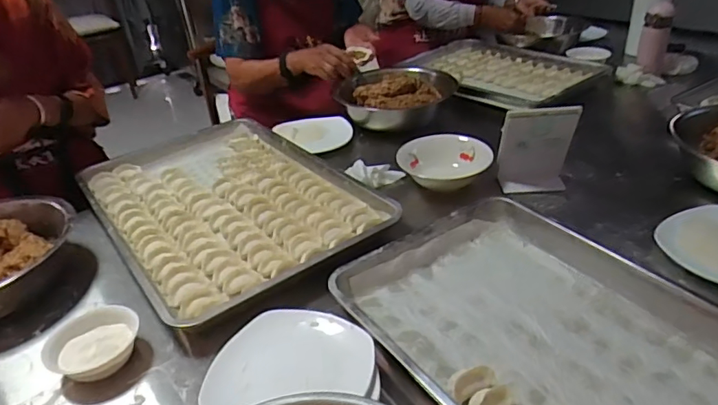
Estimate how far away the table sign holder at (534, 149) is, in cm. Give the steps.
Endpoints: (539, 108), (539, 192)
Real size ≈ 14.4 cm
Size in pixels = 192 - 108 = 84 px
Focal length ≈ 520 px
Distance = focal length * real size / size in pixels = 520 * 14.4 / 84 = 89.1 cm
